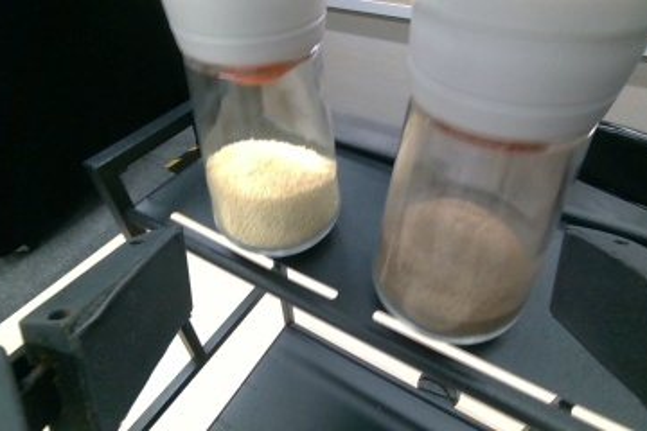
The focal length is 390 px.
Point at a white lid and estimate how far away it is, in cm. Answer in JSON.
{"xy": [230, 31], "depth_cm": 13.8}
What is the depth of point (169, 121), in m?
0.258
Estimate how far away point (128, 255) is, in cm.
7.7
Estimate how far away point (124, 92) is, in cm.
146.0
